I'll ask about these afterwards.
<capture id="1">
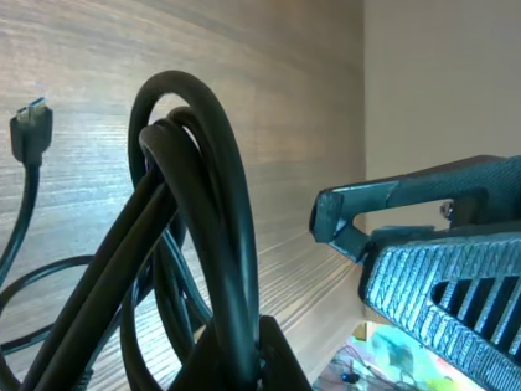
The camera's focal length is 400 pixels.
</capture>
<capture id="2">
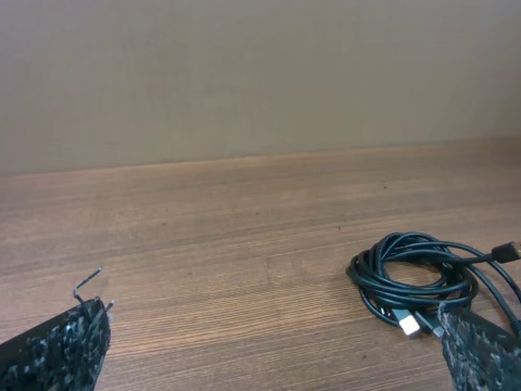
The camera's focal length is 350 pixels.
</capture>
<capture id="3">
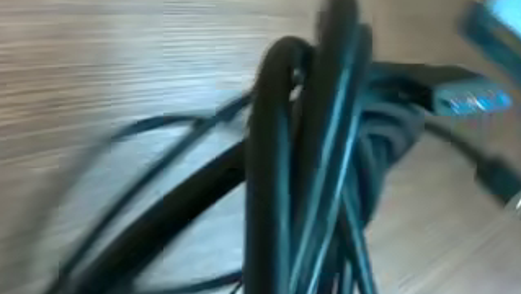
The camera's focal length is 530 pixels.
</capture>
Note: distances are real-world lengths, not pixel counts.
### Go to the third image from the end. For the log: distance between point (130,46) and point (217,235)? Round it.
0.32 metres

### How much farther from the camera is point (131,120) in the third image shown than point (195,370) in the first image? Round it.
0.24 metres

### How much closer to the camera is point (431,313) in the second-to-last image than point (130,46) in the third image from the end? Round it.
0.05 metres

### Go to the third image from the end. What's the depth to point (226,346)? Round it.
0.07 metres

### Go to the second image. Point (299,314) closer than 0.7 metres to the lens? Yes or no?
yes

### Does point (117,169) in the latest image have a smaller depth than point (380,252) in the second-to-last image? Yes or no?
yes

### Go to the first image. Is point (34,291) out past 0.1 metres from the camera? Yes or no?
yes

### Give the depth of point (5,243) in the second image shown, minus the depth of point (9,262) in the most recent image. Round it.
0.17 metres

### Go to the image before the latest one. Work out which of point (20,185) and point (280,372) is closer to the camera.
point (280,372)

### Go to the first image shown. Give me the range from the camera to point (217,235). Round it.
0.07 metres

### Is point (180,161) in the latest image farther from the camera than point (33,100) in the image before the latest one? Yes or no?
no

